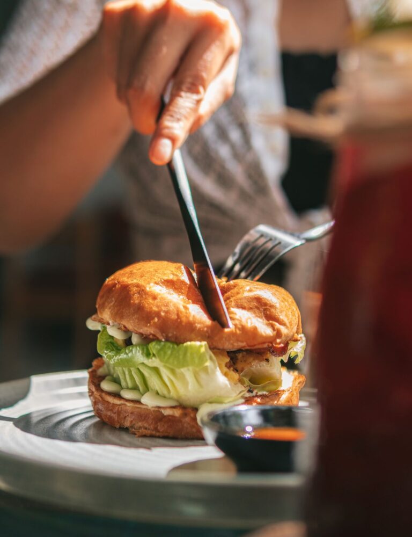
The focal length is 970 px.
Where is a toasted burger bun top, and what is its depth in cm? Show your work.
Location: (188, 312)
Edges: (99, 293), (300, 324)
Apparent size = sqrt((300 - 99)^2 + (324 - 293)^2) = 203 px
True size: about 10.8 cm
Depth = focal length * true size / apparent size = 970 * 10.8 / 203 = 51.6 cm
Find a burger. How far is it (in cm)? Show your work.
Location: (188, 349)
Edges: (93, 362), (303, 341)
Apparent size = sqrt((303 - 93)^2 + (362 - 341)^2) = 211 px
True size: about 11.2 cm
Depth = focal length * true size / apparent size = 970 * 11.2 / 211 = 51.5 cm
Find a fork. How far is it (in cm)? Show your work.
Location: (266, 249)
Edges: (218, 275), (333, 220)
Apparent size = sqrt((333 - 218)^2 + (275 - 220)^2) = 127 px
True size: about 7.6 cm
Depth = focal length * true size / apparent size = 970 * 7.6 / 127 = 58.0 cm
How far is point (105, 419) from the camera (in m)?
0.519
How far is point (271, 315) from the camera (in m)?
0.516
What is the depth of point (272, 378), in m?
0.528
